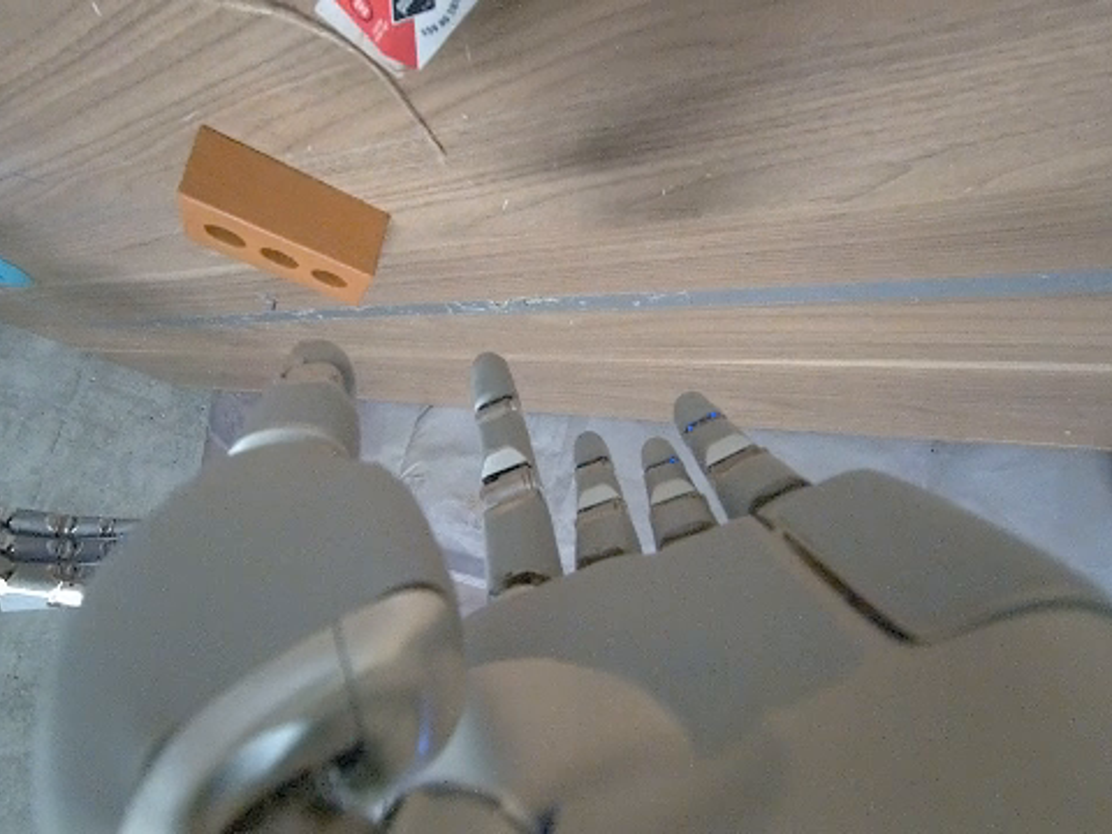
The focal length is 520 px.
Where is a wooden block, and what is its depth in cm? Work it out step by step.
Pixel: (274, 218)
Opposite edges: (256, 267), (301, 173)
Size in pixels = √((301 - 256)² + (267 - 173)²) = 104 px
True size ≈ 5.8 cm
Distance = focal length × true size / size in pixels = 520 × 5.8 / 104 = 29.0 cm
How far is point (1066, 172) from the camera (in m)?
0.19
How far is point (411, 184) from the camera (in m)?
0.27
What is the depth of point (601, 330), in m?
0.39
